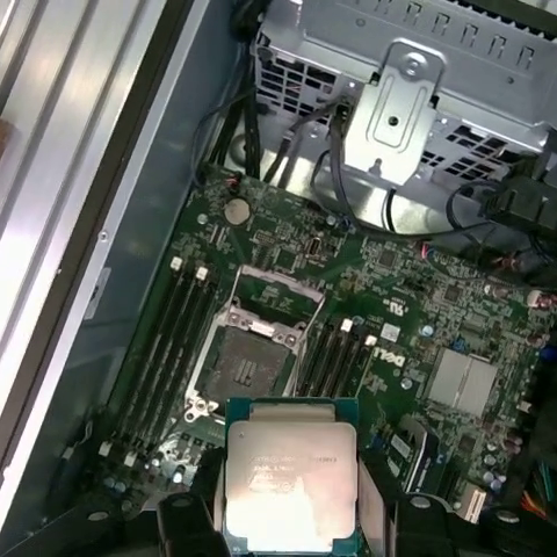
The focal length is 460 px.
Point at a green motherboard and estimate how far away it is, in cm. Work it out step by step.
Pixel: (275, 301)
Edges: (142, 316), (516, 452)
Apparent size = sqrt((516 - 142)^2 + (452 - 316)^2) = 398 px
True size ≈ 30.7 cm
Distance = focal length * true size / apparent size = 460 * 30.7 / 398 = 35.5 cm
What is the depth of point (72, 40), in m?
0.386
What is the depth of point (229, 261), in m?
0.359
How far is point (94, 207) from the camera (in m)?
0.209
